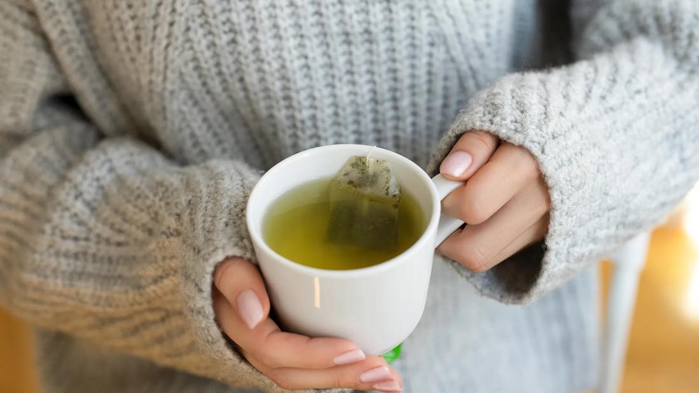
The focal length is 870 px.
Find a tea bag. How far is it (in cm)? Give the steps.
Position in the image: (365, 204)
Endpoints: (362, 247), (369, 151)
Apparent size = √((369 - 362)² + (247 - 151)²) = 96 px
Actual size ≈ 4.6 cm
Depth = focal length · actual size / apparent size = 870 · 4.6 / 96 = 41.7 cm
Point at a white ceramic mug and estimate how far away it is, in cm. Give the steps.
Position in the image: (358, 289)
Endpoints: (316, 149), (381, 352)
Apparent size = √((381 - 316)² + (352 - 149)²) = 213 px
Actual size ≈ 9.7 cm
Depth = focal length · actual size / apparent size = 870 · 9.7 / 213 = 39.6 cm
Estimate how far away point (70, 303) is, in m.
0.533
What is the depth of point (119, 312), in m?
0.530
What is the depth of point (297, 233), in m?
0.420
